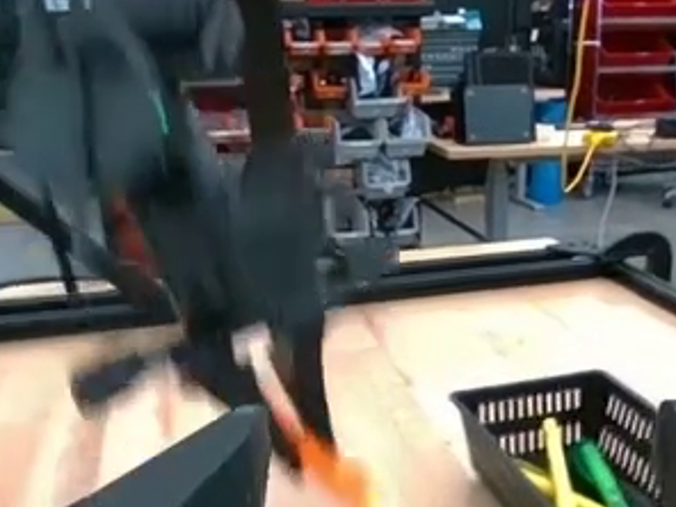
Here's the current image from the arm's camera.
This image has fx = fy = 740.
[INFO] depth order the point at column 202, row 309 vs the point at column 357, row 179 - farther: the point at column 357, row 179
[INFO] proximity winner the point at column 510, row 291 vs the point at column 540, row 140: the point at column 510, row 291
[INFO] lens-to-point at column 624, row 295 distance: 31 inches
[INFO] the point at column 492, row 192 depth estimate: 107 inches
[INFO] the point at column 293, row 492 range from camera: 18 inches
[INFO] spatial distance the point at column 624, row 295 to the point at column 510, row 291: 5 inches
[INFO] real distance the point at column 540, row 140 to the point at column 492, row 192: 12 inches
